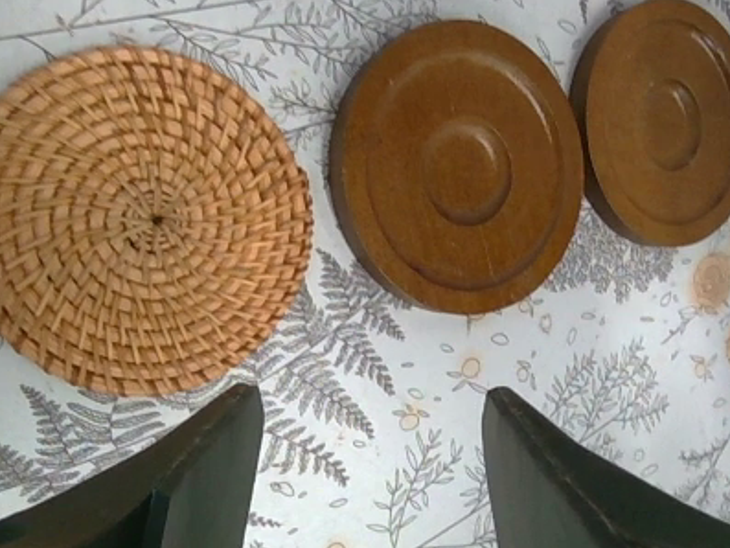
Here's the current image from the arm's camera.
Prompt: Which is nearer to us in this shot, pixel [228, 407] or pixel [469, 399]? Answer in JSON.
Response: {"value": "pixel [228, 407]"}

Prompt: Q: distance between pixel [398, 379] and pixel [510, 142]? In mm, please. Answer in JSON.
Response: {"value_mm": 101}

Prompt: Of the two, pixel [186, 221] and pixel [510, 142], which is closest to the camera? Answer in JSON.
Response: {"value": "pixel [186, 221]"}

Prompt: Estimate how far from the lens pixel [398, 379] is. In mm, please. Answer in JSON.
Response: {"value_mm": 269}

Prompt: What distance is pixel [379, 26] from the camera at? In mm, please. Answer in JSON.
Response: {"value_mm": 262}

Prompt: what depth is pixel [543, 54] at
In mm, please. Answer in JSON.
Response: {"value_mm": 296}

